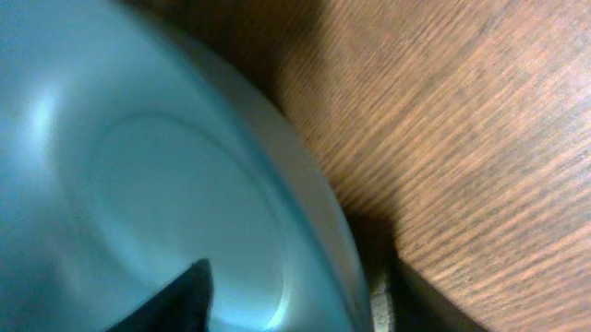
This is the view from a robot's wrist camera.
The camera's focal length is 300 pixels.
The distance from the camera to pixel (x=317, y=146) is 96 mm.
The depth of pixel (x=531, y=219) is 77 mm.
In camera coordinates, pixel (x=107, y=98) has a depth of 116 mm.
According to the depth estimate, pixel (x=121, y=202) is 139 mm from the camera.
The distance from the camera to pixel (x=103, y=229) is 152 mm.
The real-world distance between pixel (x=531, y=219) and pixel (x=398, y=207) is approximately 33 mm.
